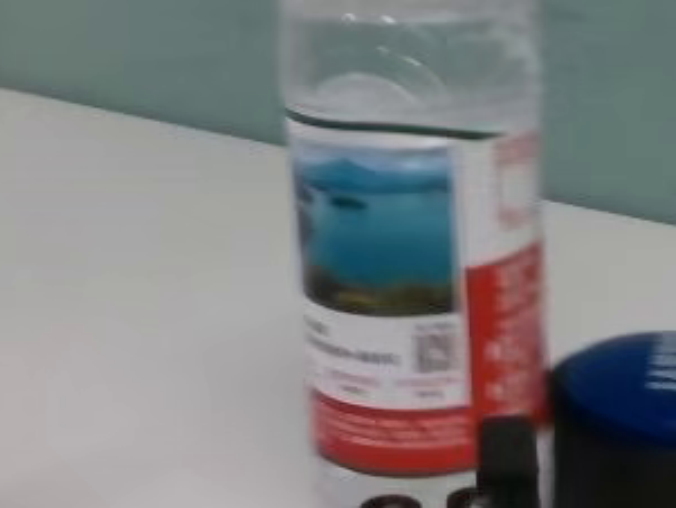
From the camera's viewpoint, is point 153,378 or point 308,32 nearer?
point 308,32

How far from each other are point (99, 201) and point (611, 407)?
0.402m

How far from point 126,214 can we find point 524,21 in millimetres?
401

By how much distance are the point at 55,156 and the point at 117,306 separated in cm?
26.0

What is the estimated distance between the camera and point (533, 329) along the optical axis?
0.338 metres

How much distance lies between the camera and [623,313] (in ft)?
1.723

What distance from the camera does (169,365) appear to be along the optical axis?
507mm

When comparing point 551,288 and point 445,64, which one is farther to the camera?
point 551,288

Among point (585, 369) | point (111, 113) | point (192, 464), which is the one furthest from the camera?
point (111, 113)

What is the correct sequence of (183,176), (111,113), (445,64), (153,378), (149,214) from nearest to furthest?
1. (445,64)
2. (153,378)
3. (149,214)
4. (183,176)
5. (111,113)

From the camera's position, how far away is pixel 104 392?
48.7 centimetres

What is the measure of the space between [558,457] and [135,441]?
0.482ft

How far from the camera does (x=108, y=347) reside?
0.527m

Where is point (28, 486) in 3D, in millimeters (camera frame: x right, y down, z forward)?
(-93, 70, 426)

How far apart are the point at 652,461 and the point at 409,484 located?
0.228 ft

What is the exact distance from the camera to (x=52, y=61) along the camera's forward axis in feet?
3.145

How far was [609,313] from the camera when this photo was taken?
1.726ft

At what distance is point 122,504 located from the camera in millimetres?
411

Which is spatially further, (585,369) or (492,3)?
(585,369)

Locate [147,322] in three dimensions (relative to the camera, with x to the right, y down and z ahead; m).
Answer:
(-0.075, 0.027, 0.548)

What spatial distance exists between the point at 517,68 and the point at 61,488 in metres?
0.200

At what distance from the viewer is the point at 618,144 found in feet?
2.093

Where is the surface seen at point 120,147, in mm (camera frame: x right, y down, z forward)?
(-128, -63, 820)
